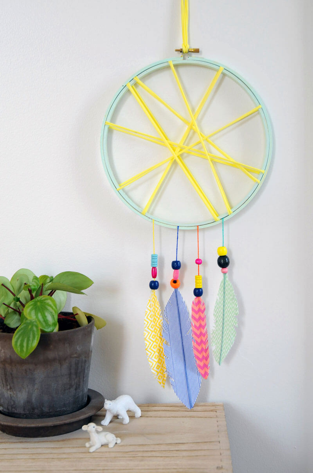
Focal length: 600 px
Question: what depth is the mint green embroidery hoop at
I need it in cm.
Answer: 79.1

Question: what depth is the green chevron paper feather at (224, 320) at
I need it in cm.
Answer: 80.9

Question: what depth is the pink chevron paper feather at (200, 336) at
I need it in cm.
Answer: 80.9

